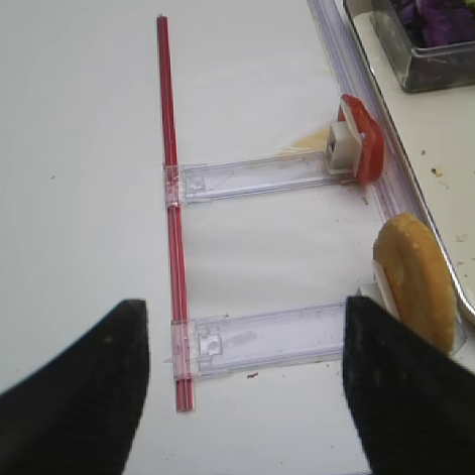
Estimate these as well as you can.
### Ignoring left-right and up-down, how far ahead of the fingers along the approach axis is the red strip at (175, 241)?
It's 24.4 cm.

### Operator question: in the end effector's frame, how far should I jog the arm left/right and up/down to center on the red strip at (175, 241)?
The gripper should go 5.0 cm to the left and 8.4 cm down.

